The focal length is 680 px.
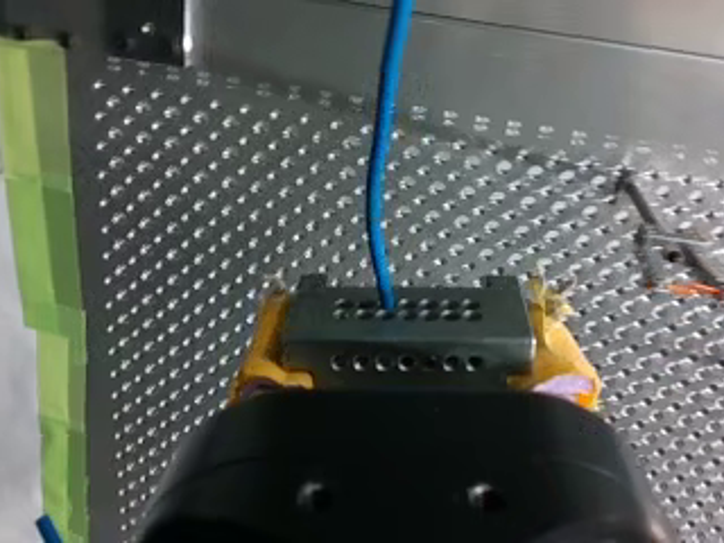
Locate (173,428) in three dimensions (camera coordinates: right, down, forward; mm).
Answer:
(-159, 133, 587)

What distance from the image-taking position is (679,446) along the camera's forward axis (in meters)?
0.50

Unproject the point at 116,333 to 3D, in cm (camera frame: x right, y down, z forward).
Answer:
(-19.6, 5.0, 56.3)

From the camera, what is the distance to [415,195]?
46.9cm

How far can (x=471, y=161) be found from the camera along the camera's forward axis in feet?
1.49

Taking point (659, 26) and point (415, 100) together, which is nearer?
point (659, 26)

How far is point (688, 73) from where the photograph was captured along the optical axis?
1.330 ft

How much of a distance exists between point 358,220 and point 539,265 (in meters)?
0.13

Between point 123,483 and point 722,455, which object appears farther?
point 123,483

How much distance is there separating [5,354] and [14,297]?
57mm

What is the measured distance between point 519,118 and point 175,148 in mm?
239

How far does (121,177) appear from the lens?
1.677ft

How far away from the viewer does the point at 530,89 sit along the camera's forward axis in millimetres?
428

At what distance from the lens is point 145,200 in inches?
20.21

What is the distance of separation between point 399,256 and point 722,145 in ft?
0.73

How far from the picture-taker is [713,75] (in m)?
0.40

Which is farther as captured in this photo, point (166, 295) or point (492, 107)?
point (166, 295)
